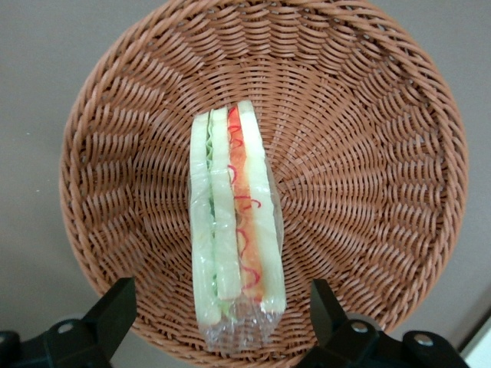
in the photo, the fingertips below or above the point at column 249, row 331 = above
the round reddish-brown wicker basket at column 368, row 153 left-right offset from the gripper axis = 11 cm to the right
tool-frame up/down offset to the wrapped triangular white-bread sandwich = 3 cm up
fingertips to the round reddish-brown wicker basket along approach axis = 10 cm
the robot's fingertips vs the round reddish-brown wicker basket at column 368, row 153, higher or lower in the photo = lower
